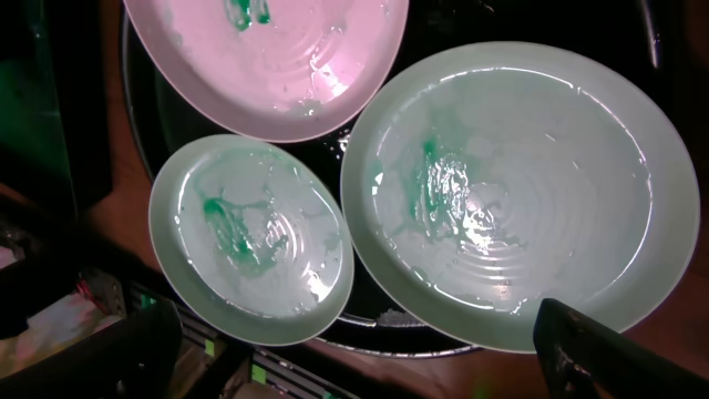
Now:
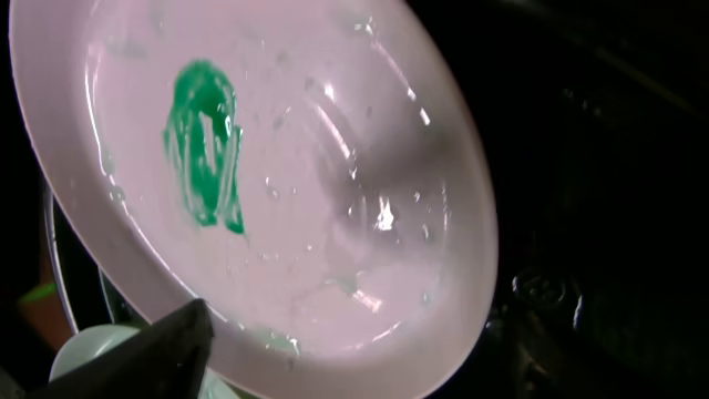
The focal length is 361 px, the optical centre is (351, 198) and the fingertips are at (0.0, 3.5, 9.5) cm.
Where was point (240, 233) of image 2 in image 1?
[267, 23]
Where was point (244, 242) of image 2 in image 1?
[270, 29]
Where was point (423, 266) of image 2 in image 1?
out of view
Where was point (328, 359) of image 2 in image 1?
[341, 95]
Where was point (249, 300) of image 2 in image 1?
[280, 83]
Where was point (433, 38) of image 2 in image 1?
out of view
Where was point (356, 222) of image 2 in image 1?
out of view
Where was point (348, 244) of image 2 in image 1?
out of view
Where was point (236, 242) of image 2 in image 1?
[264, 29]
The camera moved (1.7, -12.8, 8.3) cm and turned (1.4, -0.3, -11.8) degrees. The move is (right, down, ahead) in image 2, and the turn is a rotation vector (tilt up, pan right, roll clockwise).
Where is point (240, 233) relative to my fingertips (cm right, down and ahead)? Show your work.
Match in image 1: (267, 23)
Lens distortion: small
Without the rotation = (267, 23) rotated by (-1.4, 0.3, 11.8) degrees = (306, 21)
Disparity in y = 21 - 233 = -212 px
Pixels from centre = 21 - 198 = -177 px
Depth = (focal length * move down - pixels from centre * move ahead) / disparity = (361 * (-12.8) - (-177) * 8.3) / (-212) = (-4620.8 - (-1469.1)) / (-212) = -3151.7 / (-212) = 14.9 cm
Right of the camera = (x - centre x) * depth / focal length = (240 - 351) * 14.9 / 361 = -4.6 cm
Down from the camera = (y - centre y) * depth / focal length = (233 - 198) * 14.9 / 361 = 1.4 cm
Offset = (right, down, depth) - fingertips = (-4.6, 1.4, 14.9) - (0.0, 3.5, 9.5) = (-4.6, -2.1, 5.4) cm
Between the fingers? no
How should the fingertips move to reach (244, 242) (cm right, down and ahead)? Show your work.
Match in image 1: (270, 29)
Lens distortion: small
Without the rotation = (270, 29) rotated by (-1.4, 0.3, 11.8) degrees = (308, 27)
Disparity in y = 27 - 242 = -215 px
Pixels from centre = 27 - 198 = -171 px
Depth = (focal length * move down - pixels from centre * move ahead) / disparity = (361 * (-12.8) - (-171) * 8.3) / (-215) = (-4620.8 - (-1419.3)) / (-215) = -3201.5 / (-215) = 14.9 cm
Right of the camera = (x - centre x) * depth / focal length = (244 - 351) * 14.9 / 361 = -4.4 cm
Down from the camera = (y - centre y) * depth / focal length = (242 - 198) * 14.9 / 361 = 1.8 cm
Offset = (right, down, depth) - fingertips = (-4.4, 1.8, 14.9) - (0.0, 3.5, 9.5) = (-4.4, -1.7, 5.4) cm
Between the fingers? no
